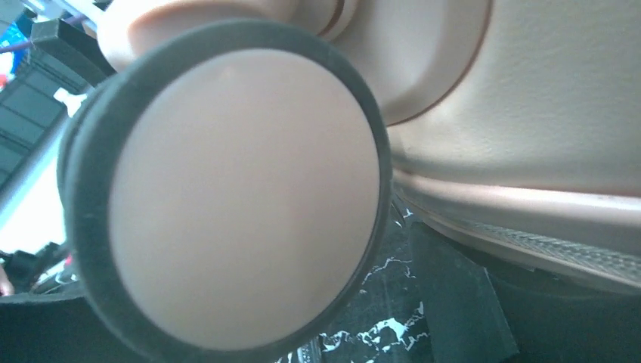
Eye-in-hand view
Give the 3D distance separating pixel column 483, row 156 and pixel column 443, row 280.
(1) 1.2 cm
(2) 5.4 cm
(3) 2.6 cm
Answer: 2
How far is pixel column 488, row 176 from where the picture was taken?
(1) 3.6 cm
(2) 13.7 cm
(3) 7.1 cm
(4) 1.9 cm
Answer: 3
How far back from pixel column 443, row 280 is pixel column 376, row 281 along the optical axis?
(1) 28.6 cm
(2) 19.1 cm
(3) 42.7 cm
(4) 12.8 cm
Answer: 4
the depth at pixel column 491, row 330?
(1) 34.0 cm
(2) 12.7 cm
(3) 7.7 cm
(4) 20.7 cm
Answer: 3
At what distance from the camera does pixel column 110, row 134 appear?
(1) 4.5 cm
(2) 7.3 cm
Answer: 1
